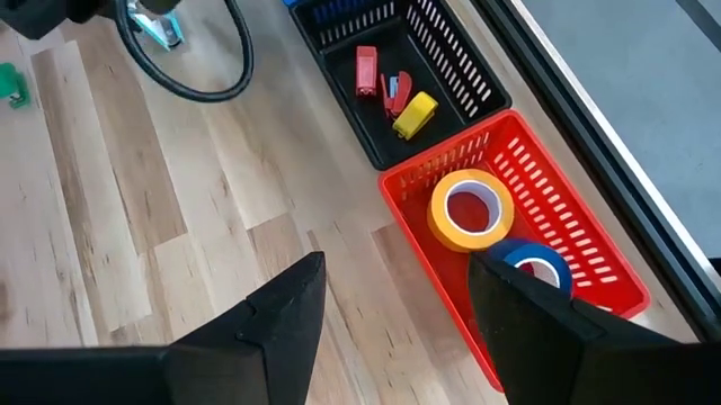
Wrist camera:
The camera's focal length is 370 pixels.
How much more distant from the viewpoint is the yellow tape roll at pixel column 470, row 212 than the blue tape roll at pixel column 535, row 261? Estimated 2.0 in.
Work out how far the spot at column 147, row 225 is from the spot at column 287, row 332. Roughly 11.2 in.
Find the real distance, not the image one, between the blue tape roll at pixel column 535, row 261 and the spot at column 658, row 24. Roughly 64.7 in.
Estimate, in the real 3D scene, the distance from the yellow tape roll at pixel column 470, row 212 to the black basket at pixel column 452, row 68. About 4.8 in apart.
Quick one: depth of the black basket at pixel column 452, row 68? It's about 12.0 in away.
